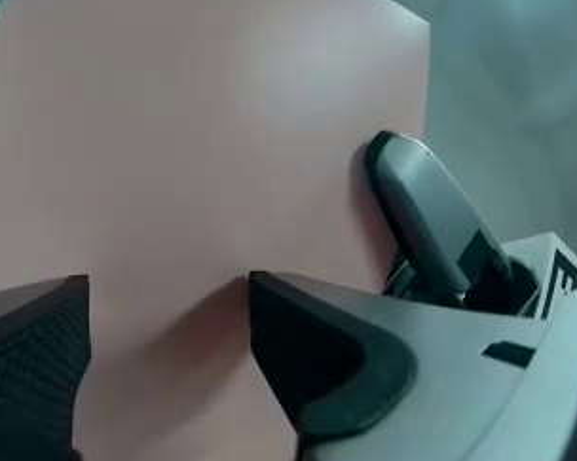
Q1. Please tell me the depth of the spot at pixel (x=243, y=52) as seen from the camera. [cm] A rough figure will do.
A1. 10 centimetres

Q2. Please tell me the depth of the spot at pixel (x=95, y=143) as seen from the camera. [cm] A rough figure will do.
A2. 8 centimetres

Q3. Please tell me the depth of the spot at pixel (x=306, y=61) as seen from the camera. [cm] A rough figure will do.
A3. 11 centimetres

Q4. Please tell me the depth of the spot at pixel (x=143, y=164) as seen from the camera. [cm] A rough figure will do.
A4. 9 centimetres

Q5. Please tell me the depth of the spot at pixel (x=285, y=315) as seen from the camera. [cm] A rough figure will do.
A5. 9 centimetres

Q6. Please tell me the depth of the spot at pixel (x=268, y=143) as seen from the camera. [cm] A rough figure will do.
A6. 11 centimetres

